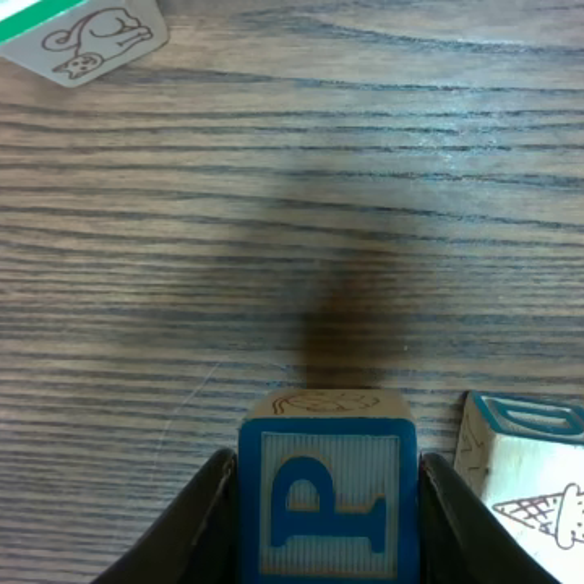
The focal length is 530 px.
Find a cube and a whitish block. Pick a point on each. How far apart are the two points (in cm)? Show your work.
Cube: pixel (326, 440), depth: about 8.5 cm
Whitish block: pixel (544, 461), depth: about 10.5 cm
Gap in the image plane: about 4.5 cm
Depth gap = 10.5 - 8.5 = 2.0 cm
Distance = sqrt(gap in the image plane^2 + depth gap^2) = sqrt(4.5^2 + 2.0^2) = 4.9 cm
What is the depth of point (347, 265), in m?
0.134
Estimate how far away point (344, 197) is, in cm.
13.2
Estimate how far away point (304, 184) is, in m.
0.132
